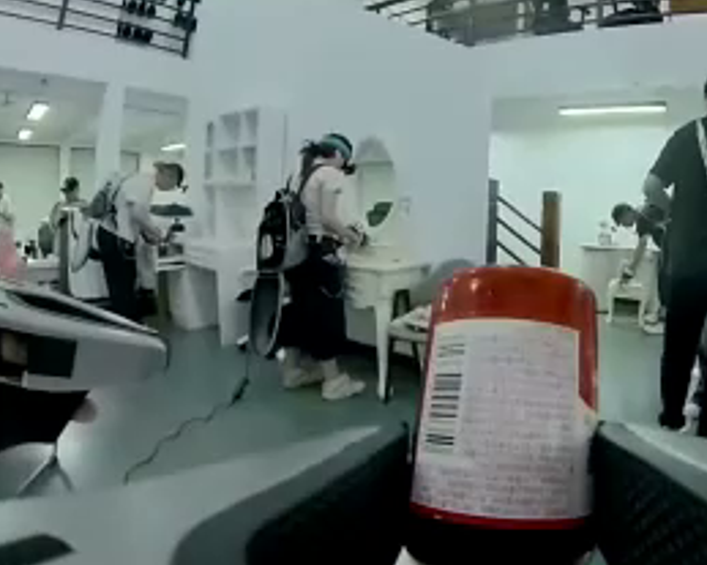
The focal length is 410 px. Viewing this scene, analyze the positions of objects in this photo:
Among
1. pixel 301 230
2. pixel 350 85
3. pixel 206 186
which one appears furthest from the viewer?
pixel 206 186

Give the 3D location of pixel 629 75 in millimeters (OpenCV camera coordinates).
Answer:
(2393, -1901, 2848)

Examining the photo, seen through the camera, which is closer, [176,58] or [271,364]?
[271,364]

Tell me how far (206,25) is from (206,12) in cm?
22.2

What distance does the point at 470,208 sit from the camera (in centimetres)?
245.2

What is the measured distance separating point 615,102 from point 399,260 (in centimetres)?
324.0

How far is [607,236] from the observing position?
156.23 inches

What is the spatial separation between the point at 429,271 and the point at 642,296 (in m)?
2.497

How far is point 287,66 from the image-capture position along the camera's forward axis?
348.7 centimetres

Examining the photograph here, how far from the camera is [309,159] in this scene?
7.663 feet

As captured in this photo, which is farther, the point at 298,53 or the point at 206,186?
the point at 206,186

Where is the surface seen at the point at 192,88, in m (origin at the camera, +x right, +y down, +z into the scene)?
(-1.969, -2.144, 4.643)

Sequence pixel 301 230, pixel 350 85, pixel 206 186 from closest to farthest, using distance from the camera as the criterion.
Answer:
pixel 301 230
pixel 350 85
pixel 206 186

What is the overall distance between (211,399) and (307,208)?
1280mm

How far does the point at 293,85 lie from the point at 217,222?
58.20 inches

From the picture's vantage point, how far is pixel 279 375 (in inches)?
115.90

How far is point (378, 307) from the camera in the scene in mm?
2446

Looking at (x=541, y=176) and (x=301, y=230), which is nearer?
(x=301, y=230)

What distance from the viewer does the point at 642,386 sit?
7.223 feet

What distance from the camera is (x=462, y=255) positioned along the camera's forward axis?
252.0 centimetres

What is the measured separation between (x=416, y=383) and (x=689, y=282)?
1773 mm

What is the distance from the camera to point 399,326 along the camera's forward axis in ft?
7.559

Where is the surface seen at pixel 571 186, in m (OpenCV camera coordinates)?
(2.544, -1.130, 4.313)
